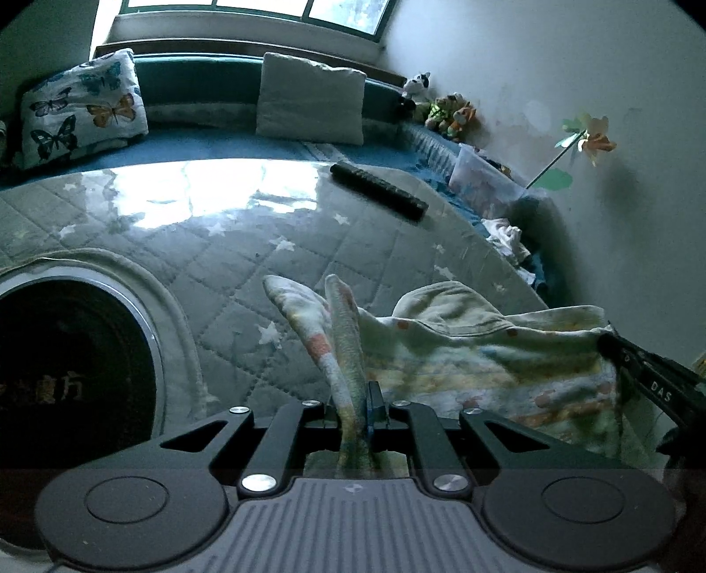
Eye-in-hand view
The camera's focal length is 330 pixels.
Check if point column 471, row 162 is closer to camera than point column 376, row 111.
Yes.
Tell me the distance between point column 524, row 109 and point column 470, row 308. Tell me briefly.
Straight line: 5.4 feet.
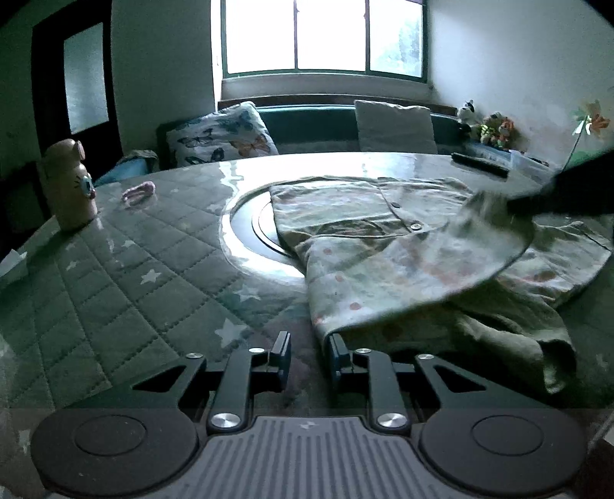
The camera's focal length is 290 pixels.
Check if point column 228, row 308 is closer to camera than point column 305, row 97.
Yes.
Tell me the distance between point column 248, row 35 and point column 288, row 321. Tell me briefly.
Straight line: 9.5 feet.
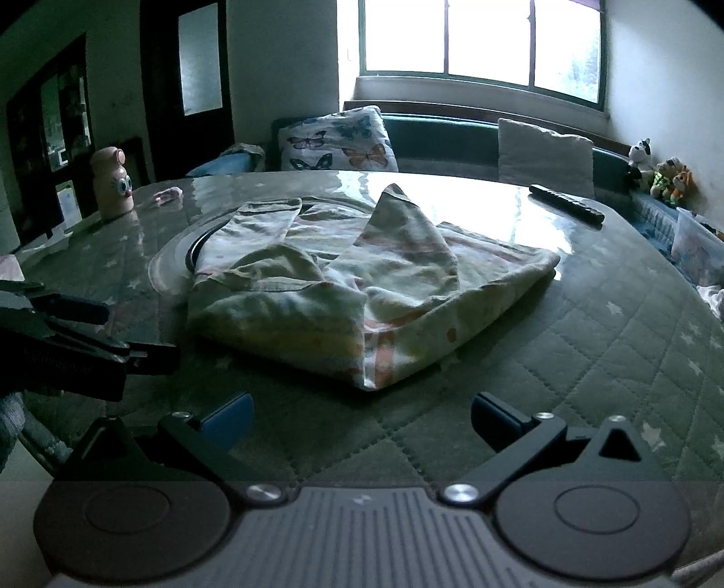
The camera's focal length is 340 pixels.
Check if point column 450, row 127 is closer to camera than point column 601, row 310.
No.
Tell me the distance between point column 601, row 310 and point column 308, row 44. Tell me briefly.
Straight line: 7.3 feet.
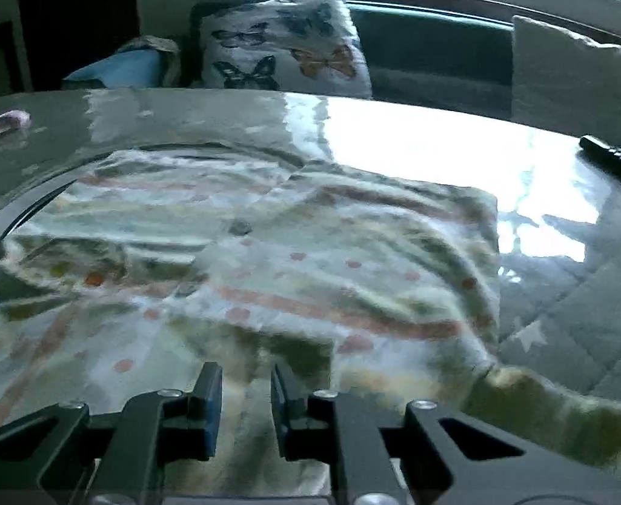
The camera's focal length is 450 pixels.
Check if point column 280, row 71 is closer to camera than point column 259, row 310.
No.
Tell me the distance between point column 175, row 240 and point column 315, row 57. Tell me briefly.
Straight line: 4.8 feet.
